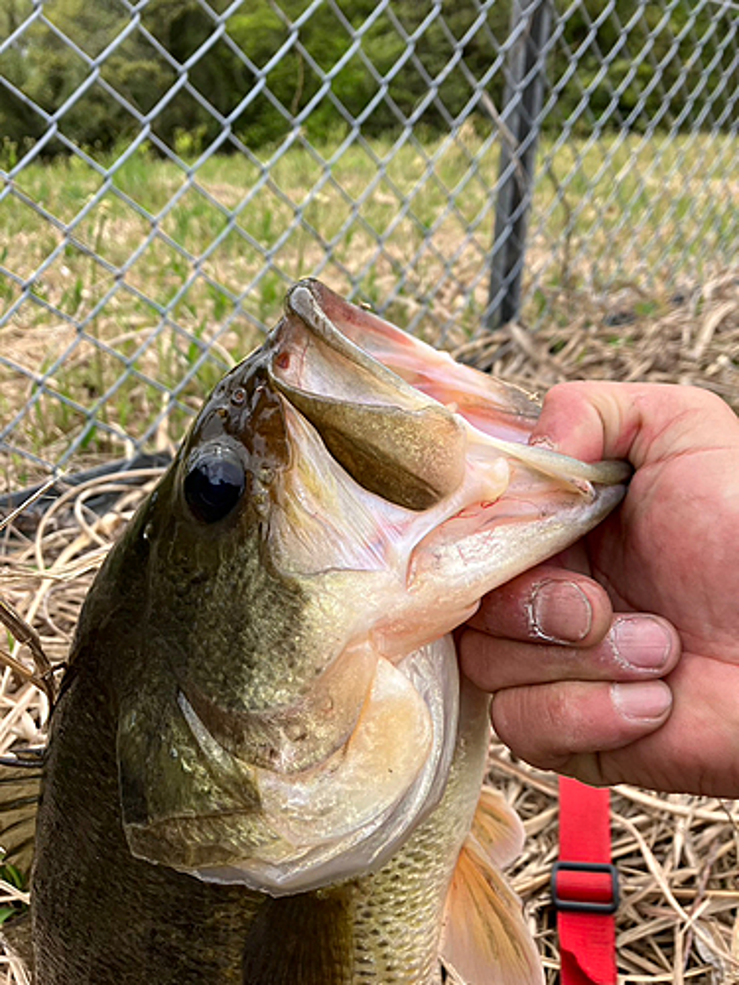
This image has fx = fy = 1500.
The black plastic buckle seen at (584, 903) is at a depth of 709 mm.
The black plastic buckle seen at (584, 903) is roughly 32 mm across.
